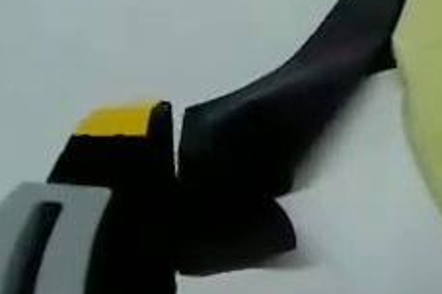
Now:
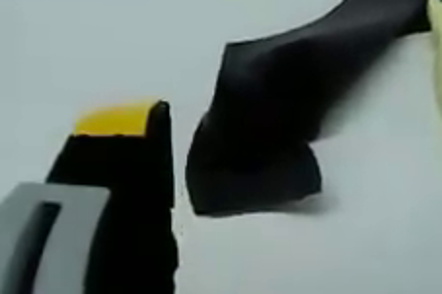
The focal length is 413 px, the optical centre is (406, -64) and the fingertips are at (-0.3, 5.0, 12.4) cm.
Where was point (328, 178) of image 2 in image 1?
[302, 233]
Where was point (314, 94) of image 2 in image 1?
[283, 147]
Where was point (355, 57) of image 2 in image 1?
[322, 103]
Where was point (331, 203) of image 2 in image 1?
[308, 257]
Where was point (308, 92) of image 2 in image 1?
[277, 145]
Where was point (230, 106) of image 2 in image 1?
[196, 172]
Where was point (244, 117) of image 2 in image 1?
[211, 181]
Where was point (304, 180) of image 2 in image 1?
[278, 237]
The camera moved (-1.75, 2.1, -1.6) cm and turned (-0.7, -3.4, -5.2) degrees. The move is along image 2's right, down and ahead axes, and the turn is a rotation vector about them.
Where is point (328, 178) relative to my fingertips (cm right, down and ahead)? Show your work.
Same point in image 1: (302, 233)
Lens distortion: too large to triangulate
Depth ≈ 21.4 cm
Right of the camera ≈ -4.7 cm
Down from the camera ≈ 14.5 cm
From the fingertips = (right, down, depth) − fingertips = (-4.7, 14.5, 21.4) − (-0.3, 5.0, 12.4) = (-4.4, 9.5, 9.0) cm
Between the fingers? no
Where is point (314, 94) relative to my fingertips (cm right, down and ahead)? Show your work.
Same point in image 1: (283, 147)
Lens distortion: too large to triangulate
Depth ≈ 23.9 cm
Right of the camera ≈ -5.7 cm
Down from the camera ≈ 9.8 cm
From the fingertips = (right, down, depth) − fingertips = (-5.7, 9.8, 23.9) − (-0.3, 5.0, 12.4) = (-5.4, 4.8, 11.5) cm
Between the fingers? no
